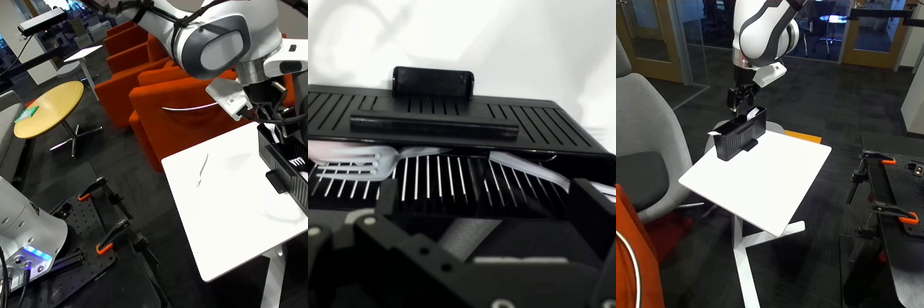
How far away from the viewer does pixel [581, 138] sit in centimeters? 24.8
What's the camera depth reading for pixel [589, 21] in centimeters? 29.1
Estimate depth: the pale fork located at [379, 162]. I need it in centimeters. 19.9
